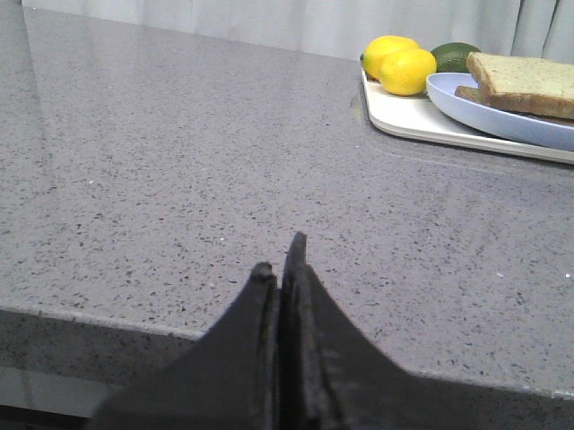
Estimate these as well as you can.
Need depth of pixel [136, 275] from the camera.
The depth is 21.2 cm.

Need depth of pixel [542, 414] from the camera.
The depth is 18.5 cm.

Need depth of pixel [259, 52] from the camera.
The depth is 70.5 cm.

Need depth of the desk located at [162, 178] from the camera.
The depth is 30.0 cm.

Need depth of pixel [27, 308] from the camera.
The depth is 18.5 cm.

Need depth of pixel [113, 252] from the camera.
The depth is 22.5 cm.

